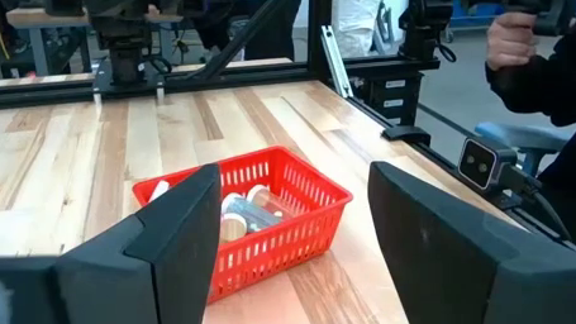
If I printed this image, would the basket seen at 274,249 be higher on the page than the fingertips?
no

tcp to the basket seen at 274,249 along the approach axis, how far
159 millimetres

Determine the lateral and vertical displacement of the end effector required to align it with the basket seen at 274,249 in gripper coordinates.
left: 1 millimetre; down: 149 millimetres

